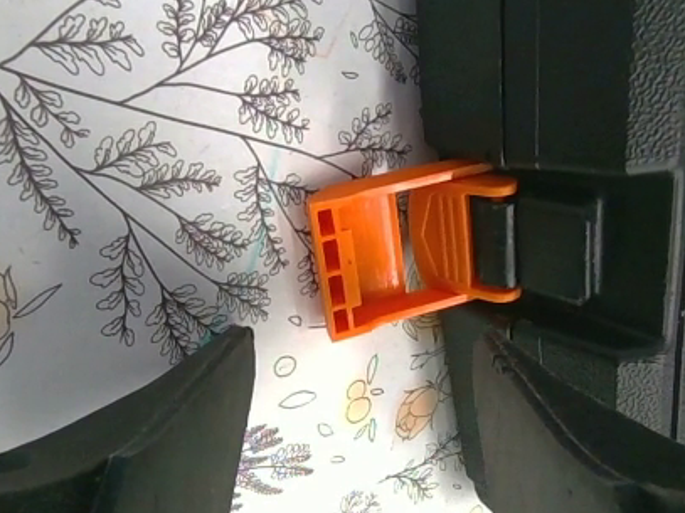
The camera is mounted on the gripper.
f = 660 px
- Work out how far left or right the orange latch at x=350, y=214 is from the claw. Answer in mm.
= left 2
